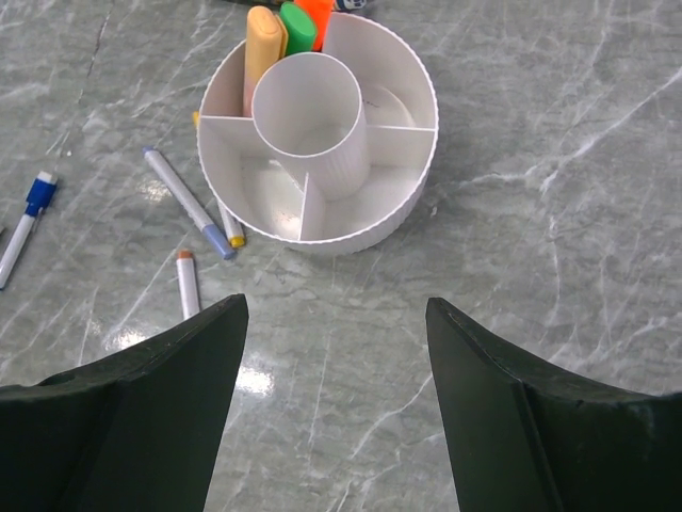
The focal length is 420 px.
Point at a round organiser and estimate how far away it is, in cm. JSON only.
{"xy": [280, 203], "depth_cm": 31.2}
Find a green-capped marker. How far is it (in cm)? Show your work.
Location: (302, 29)
Edge pixels: (287, 28), (314, 25)
Size in pixels = sqrt((314 - 287)^2 + (28 - 25)^2) = 27 px
Real size ≈ 1.6 cm
Distance = focal length * real size / size in pixels = 420 * 1.6 / 27 = 24.9 cm
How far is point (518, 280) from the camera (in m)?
0.32
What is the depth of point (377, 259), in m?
0.34
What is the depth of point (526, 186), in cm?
33.1
